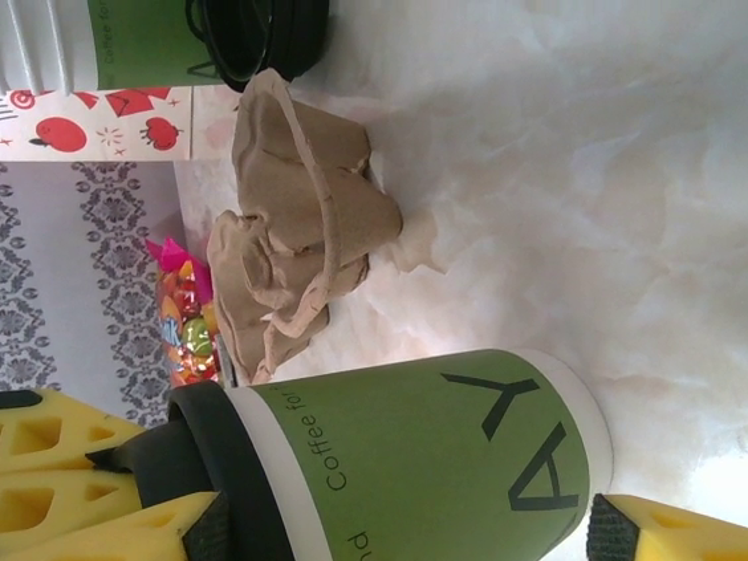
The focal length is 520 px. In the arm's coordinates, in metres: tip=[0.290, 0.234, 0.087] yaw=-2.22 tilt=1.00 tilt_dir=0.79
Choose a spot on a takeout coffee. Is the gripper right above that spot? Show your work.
Takeout coffee: at (427, 491)
Going straight down, the gripper lands at: (678, 400)
Error right in the picture ~ -0.013 m
Error up in the picture ~ -0.007 m
Picture right, in the arm's axes = (cos(yaw), sin(yaw)) = (cos(-2.22), sin(-2.22)) = (-0.605, -0.797)
Picture up, in the arm's axes = (-sin(yaw), cos(yaw)) = (0.797, -0.605)
Move = error right * picture right + error up * picture up = -0.013 * (-0.605, -0.797) + (-0.007) * (0.797, -0.605) = (0.002, 0.015) m
New position = tip + move = (0.290, 0.234) + (0.002, 0.015) = (0.292, 0.249) m
Length of the move = sqrt(0.002**2 + 0.015**2) = 0.015 m
Lined up (within 0.02 m)? 0.015 < 0.02, so yes
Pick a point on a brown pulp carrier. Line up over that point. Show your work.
Brown pulp carrier: at (301, 226)
Going straight down, the gripper lands at: (678, 400)
Error right in the picture ~ -0.205 m
Error up in the picture ~ 0.020 m
Picture right, in the arm's axes = (cos(yaw), sin(yaw)) = (cos(-2.22), sin(-2.22)) = (-0.605, -0.797)
Picture up, in the arm's axes = (-sin(yaw), cos(yaw)) = (0.797, -0.605)
Move = error right * picture right + error up * picture up = -0.205 * (-0.605, -0.797) + 0.020 * (0.797, -0.605) = (0.140, 0.151) m
New position = tip + move = (0.290, 0.234) + (0.140, 0.151) = (0.430, 0.385) m
Length of the move = sqrt(0.140**2 + 0.151**2) = 0.206 m
Lined up before the move (within 0.02 m)? 0.206 >= 0.02, so no
